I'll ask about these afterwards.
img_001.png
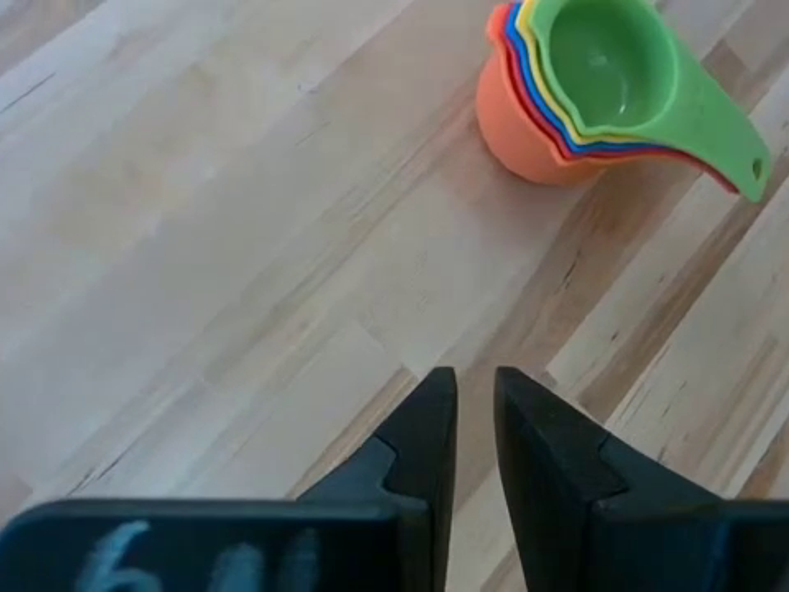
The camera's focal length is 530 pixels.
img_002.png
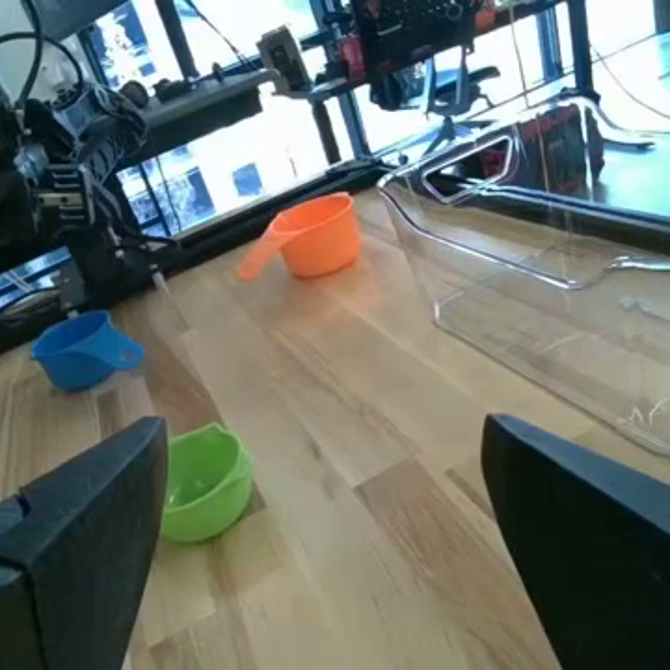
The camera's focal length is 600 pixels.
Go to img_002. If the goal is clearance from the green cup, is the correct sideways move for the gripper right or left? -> right
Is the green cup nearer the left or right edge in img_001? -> right
